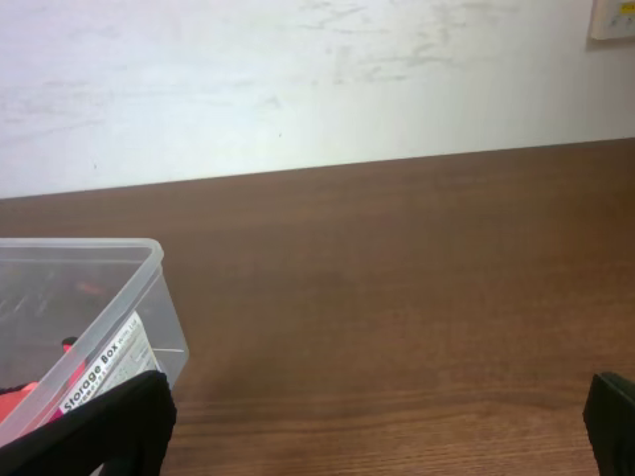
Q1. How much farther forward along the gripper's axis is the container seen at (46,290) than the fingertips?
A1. approximately 8.1 in

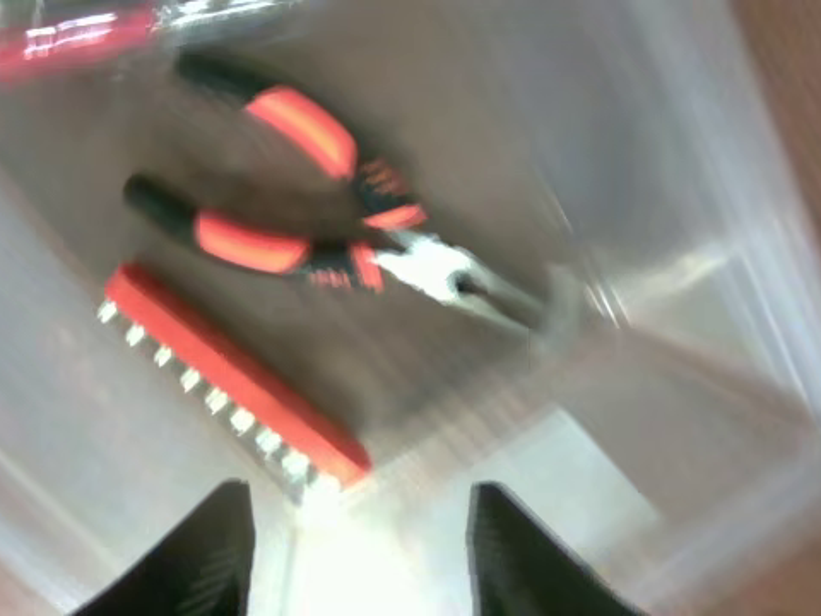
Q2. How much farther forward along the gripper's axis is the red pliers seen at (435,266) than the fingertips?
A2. approximately 5.0 in

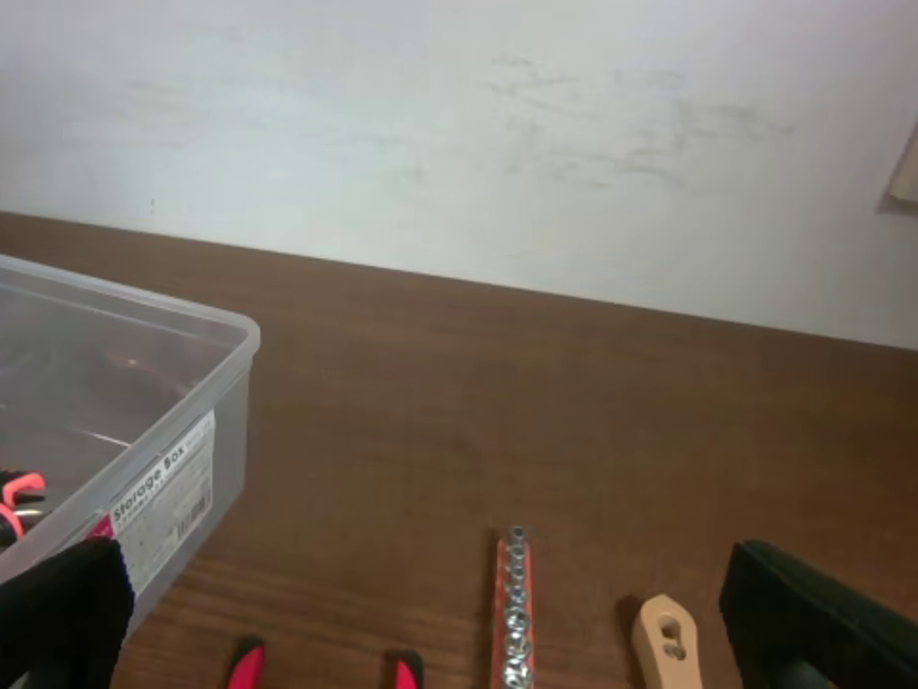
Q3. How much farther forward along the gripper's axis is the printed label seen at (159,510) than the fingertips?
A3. approximately 4.8 in

